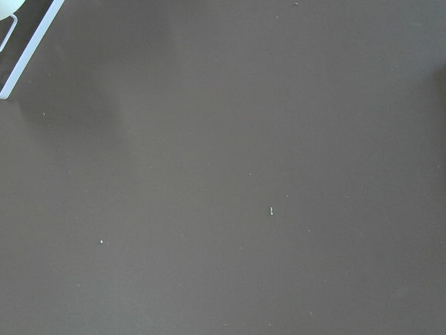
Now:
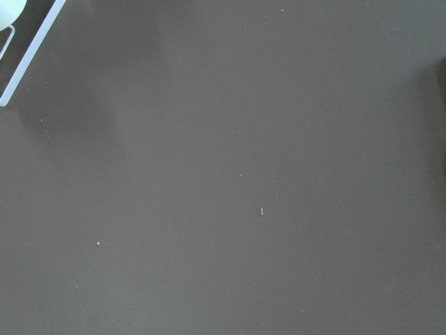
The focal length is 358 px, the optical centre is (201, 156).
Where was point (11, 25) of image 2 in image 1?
[13, 14]
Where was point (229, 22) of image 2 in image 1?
[241, 15]
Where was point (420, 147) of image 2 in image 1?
[436, 147]
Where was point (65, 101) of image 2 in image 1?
[69, 94]
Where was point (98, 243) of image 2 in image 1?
[101, 242]
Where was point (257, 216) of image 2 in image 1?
[266, 216]
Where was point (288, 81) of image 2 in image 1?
[301, 77]
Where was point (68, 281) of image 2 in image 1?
[69, 280]
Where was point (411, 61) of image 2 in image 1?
[428, 58]
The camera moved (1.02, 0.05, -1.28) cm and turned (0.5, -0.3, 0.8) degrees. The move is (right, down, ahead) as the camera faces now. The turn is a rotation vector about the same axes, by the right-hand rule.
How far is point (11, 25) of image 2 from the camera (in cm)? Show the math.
Match in image 1: (13, 14)
Lens distortion: small
With the camera's turn undone = (13, 14) rotated by (-0.5, 0.3, -0.8) degrees = (14, 21)
Parallax in y = 21 - 25 = -4 px, too small to triangulate
Depth by eye ≈ 39.0 cm
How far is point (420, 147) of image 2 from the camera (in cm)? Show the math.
Match in image 1: (436, 147)
Lens distortion: small
With the camera's turn undone = (436, 147) rotated by (-0.5, 0.3, -0.8) degrees = (439, 147)
Parallax in x = 439 - 420 = 19 px
Pixels from centre = 439 - 201 = 238 px
Depth = (focal length · move right - pixels from centre · move ahead) / parallax = (358 · 1.02 - 238 · (-1.28)) / 19 = (365.16 - (-304.64)) / 19 = 669.8 / 19 = 35.3 cm
